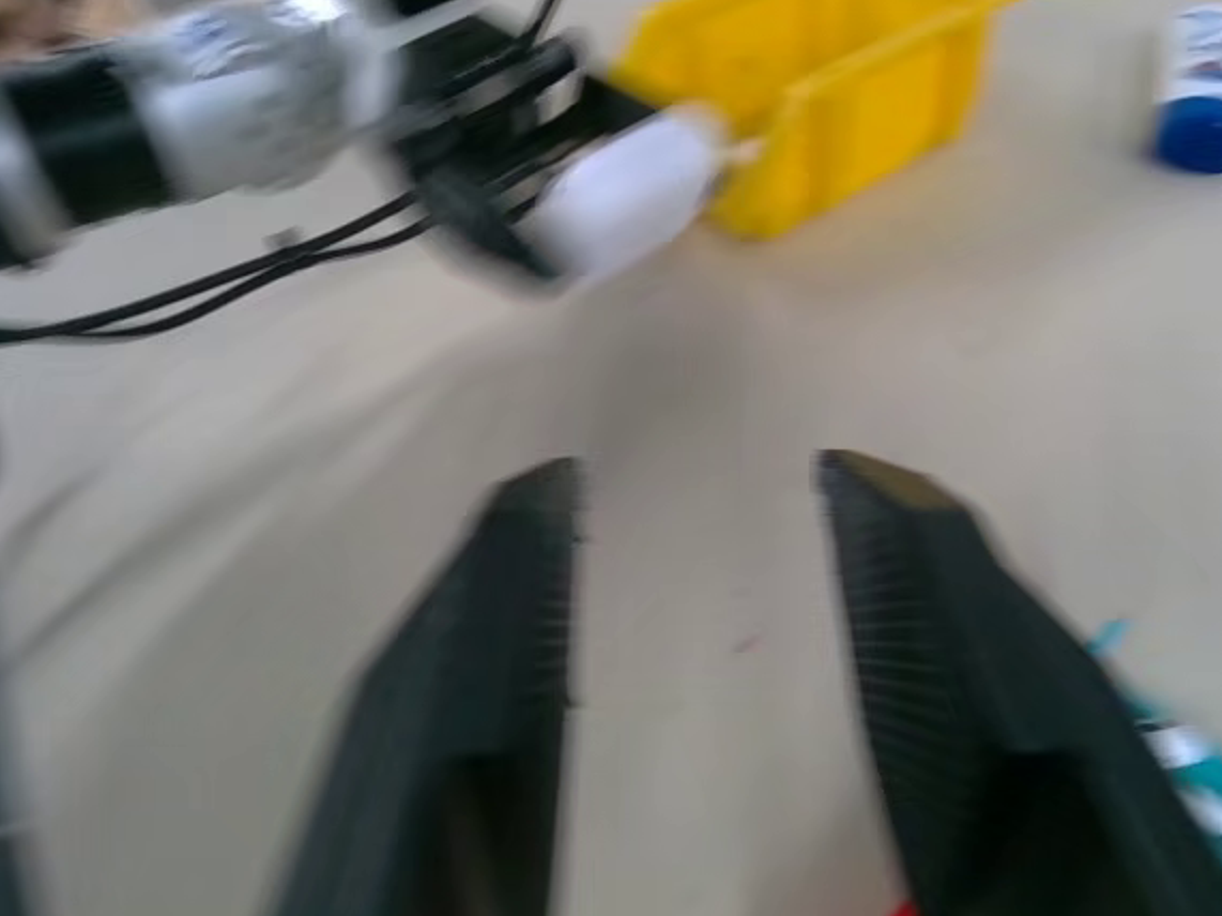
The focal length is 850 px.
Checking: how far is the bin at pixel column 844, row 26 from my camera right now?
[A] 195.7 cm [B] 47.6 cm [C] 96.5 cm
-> B
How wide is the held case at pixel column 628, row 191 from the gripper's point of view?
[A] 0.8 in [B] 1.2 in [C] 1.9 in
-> B
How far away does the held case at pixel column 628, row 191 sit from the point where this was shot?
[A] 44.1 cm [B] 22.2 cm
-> B
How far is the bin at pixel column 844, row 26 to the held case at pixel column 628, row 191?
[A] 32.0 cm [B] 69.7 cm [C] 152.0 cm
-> A
